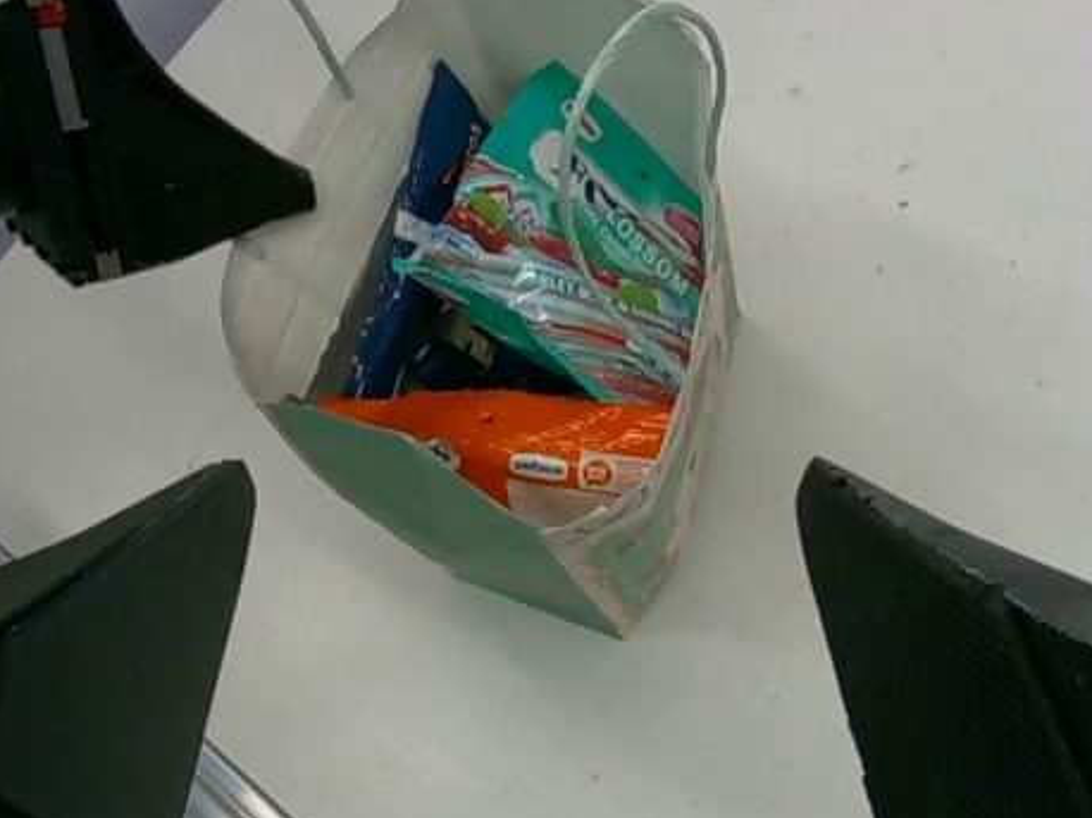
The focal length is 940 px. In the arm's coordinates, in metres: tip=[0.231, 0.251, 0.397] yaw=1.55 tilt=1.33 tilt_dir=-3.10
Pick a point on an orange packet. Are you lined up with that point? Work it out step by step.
Orange packet: at (499, 440)
Where the gripper would land if lowered straight down: (702, 693)
Error right in the picture ≈ -0.049 m
Error up in the picture ≈ 0.067 m
Picture right, in the arm's axes = (cos(yaw), sin(yaw)) = (cos(1.55), sin(1.55)) = (0.021, 1.000)
Picture up, in the arm's axes = (-sin(yaw), cos(yaw)) = (-1.000, 0.021)
Move = error right · picture right + error up · picture up = -0.049 · (0.021, 1.000) + 0.067 · (-1.000, 0.021) = (-0.068, -0.048) m
Target = tip + move = (0.231, 0.251) + (-0.068, -0.048) = (0.163, 0.203) m
Length of the move = √((-0.068)² + (-0.048)²) = 0.083 m
Lined up (within 0.02 m)? 0.083 ≥ 0.02, so no
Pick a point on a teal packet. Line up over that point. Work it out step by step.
Teal packet: at (590, 239)
Where the gripper would land if lowered straight down: (702, 693)
Error right in the picture ≈ -0.020 m
Error up in the picture ≈ 0.168 m
Picture right, in the arm's axes = (cos(yaw), sin(yaw)) = (cos(1.55), sin(1.55)) = (0.021, 1.000)
Picture up, in the arm's axes = (-sin(yaw), cos(yaw)) = (-1.000, 0.021)
Move = error right · picture right + error up · picture up = -0.020 · (0.021, 1.000) + 0.168 · (-1.000, 0.021) = (-0.168, -0.016) m
Target = tip + move = (0.231, 0.251) + (-0.168, -0.016) = (0.063, 0.235) m
Length of the move = √((-0.168)² + (-0.016)²) = 0.169 m
Lined up before the move (within 0.02 m)? 0.169 ≥ 0.02, so no
